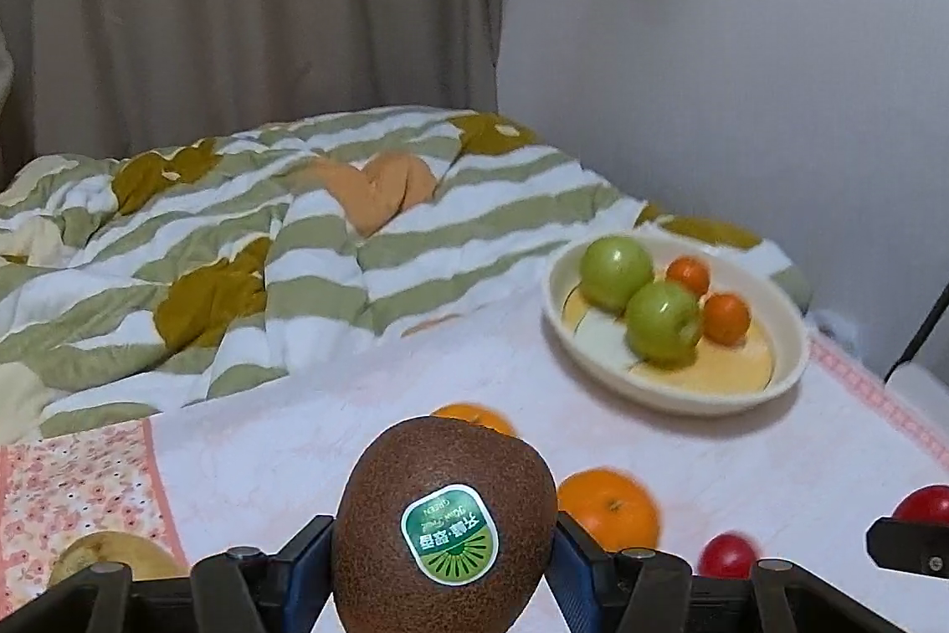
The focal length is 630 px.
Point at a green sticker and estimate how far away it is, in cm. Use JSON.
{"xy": [449, 529], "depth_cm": 12.5}
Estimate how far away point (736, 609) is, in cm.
9.6
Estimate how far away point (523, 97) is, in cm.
138.2
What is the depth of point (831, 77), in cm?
72.8
